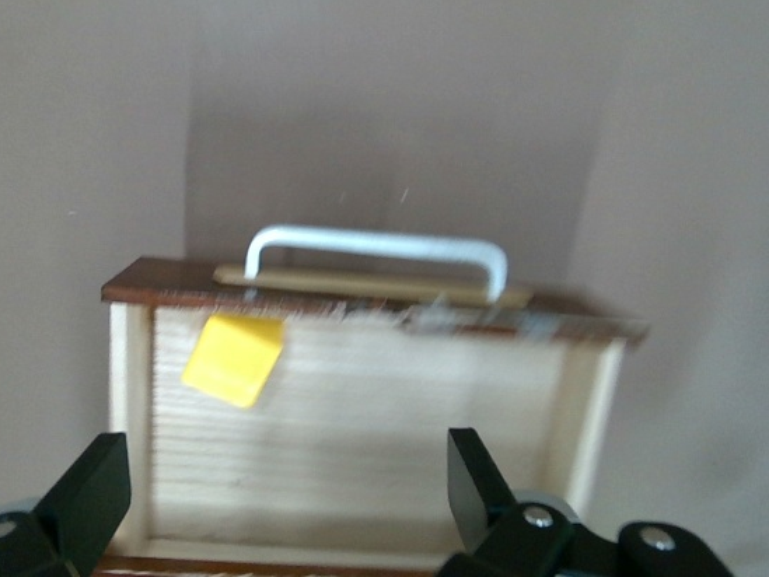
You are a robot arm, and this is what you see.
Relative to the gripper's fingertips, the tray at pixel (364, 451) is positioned 5 centimeters right, 13 centimeters down and 25 centimeters forward.
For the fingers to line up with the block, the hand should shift 4 centimeters left.
